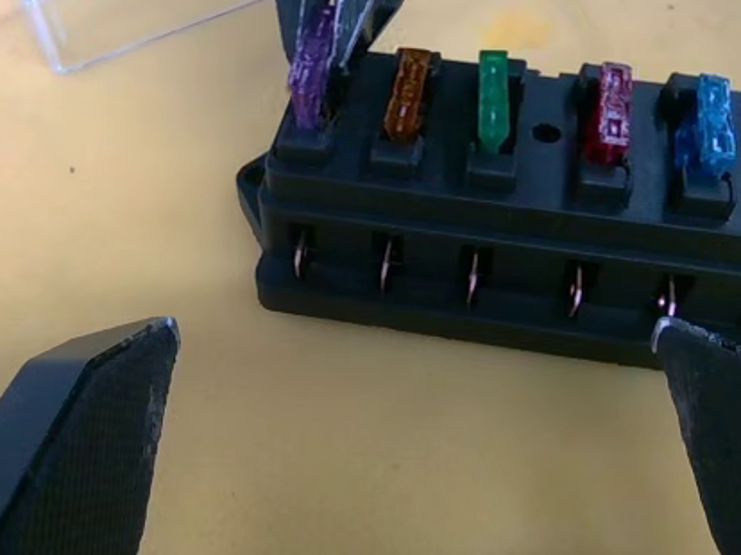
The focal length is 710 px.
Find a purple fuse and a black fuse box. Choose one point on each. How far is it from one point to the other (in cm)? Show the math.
Purple fuse: pixel (315, 45), depth ≈ 11.3 cm
Black fuse box: pixel (541, 249), depth ≈ 11.6 cm
Offset across the image ≈ 4.9 cm
Depth offset = 11.6 - 11.3 = 0.3 cm
Distance = sqrt(offset across the image^2 + depth offset^2) = sqrt(4.9^2 + 0.3^2) = 4.9 cm
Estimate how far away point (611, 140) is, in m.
0.111
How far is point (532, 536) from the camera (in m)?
0.108
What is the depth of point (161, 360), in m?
0.094
